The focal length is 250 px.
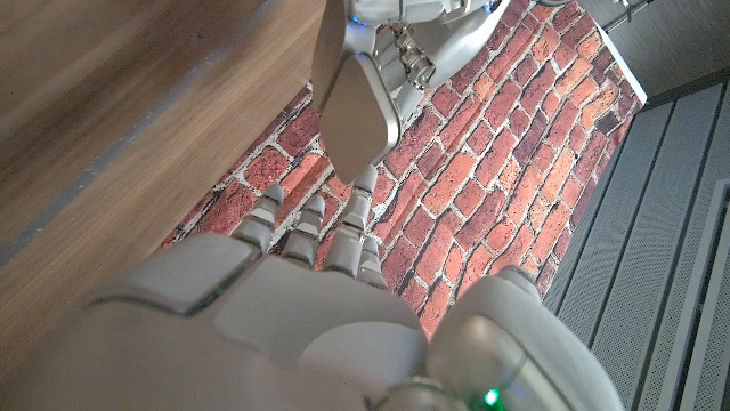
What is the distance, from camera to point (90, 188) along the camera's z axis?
238mm

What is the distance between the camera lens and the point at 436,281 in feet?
2.00

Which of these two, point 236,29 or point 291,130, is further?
point 291,130

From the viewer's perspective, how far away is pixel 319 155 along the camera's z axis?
55.2 centimetres

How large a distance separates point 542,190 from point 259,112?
775 mm

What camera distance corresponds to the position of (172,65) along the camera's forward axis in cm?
22.8

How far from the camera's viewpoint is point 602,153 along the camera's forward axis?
0.84 meters

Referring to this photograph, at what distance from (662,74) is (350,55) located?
2460 millimetres

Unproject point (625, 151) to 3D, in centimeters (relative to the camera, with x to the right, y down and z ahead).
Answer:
(168.5, -38.5, 166.9)

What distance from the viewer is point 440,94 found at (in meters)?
0.66

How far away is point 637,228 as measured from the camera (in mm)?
1329

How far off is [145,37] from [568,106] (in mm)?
1039

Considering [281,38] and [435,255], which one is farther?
[435,255]

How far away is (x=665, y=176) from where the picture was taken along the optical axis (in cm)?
137.0

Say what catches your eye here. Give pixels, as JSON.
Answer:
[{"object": "tin", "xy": [356, 109]}]

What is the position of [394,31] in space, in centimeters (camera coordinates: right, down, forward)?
(2.5, -17.3, 25.9)

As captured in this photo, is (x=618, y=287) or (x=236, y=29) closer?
(x=236, y=29)

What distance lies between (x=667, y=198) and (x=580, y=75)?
3.304 ft
